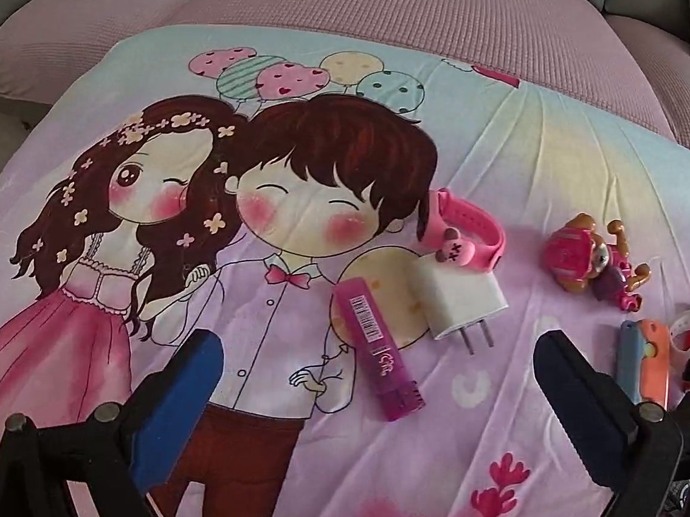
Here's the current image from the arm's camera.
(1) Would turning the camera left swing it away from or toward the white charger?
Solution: away from
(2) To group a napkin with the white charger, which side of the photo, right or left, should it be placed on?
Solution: right
